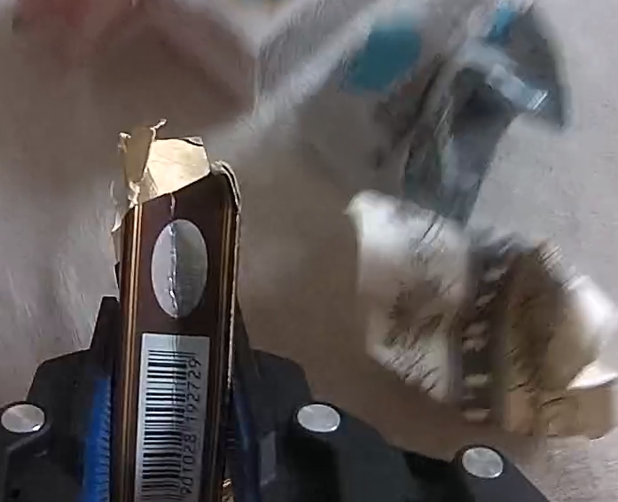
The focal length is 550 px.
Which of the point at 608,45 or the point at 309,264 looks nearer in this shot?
the point at 309,264

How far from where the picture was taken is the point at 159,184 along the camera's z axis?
0.101m

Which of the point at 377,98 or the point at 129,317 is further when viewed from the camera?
the point at 377,98

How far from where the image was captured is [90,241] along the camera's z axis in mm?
167

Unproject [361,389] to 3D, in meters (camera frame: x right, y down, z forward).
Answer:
(0.017, 0.042, 0.162)

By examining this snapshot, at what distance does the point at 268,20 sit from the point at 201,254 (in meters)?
0.085

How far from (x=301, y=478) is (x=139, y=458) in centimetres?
3.0

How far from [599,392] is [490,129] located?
0.085m

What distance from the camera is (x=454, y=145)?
0.159 meters

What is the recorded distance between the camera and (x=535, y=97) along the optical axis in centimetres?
16.1

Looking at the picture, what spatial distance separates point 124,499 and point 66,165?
0.417 feet

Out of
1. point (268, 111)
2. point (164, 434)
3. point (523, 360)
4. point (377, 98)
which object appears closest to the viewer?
point (164, 434)

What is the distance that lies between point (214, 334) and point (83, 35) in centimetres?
13.0

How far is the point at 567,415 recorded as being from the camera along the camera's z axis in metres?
0.134

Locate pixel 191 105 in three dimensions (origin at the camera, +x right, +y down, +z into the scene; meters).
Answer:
(-0.040, -0.051, 0.182)

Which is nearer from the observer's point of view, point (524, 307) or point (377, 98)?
point (524, 307)

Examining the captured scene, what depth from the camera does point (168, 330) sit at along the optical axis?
0.313 feet

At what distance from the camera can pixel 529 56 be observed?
0.529 ft

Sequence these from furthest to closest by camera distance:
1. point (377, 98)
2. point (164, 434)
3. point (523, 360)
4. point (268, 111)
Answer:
1. point (268, 111)
2. point (377, 98)
3. point (523, 360)
4. point (164, 434)

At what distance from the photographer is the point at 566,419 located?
13.4cm

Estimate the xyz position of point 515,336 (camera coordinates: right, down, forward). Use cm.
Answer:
(5.9, 2.4, 14.4)

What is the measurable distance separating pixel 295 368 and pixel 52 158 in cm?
12.6

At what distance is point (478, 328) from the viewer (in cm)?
14.1
